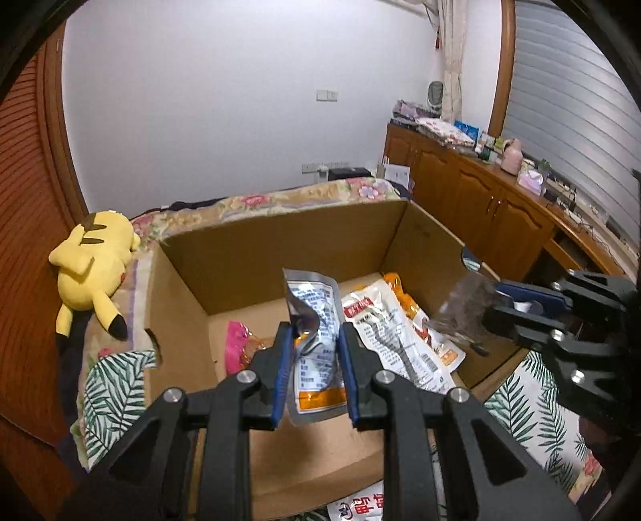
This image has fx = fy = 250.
What depth would a depth sensor at the camera report for the surface at column 427, row 141? Tell me briefly.
Estimated at 1.515 m.
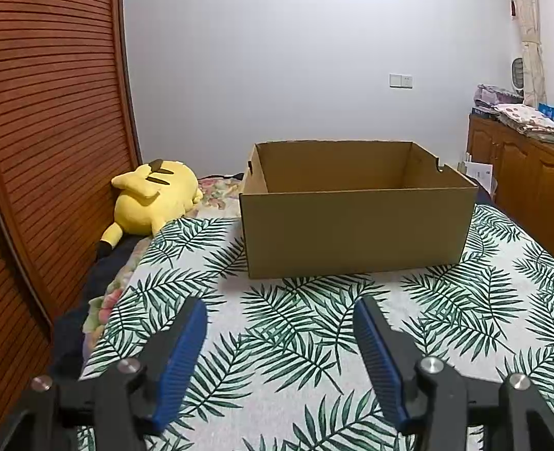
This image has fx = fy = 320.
What depth would a depth sensor at the camera report for the surface at column 319, row 287? Tell me briefly.
Estimated at 0.395 m.
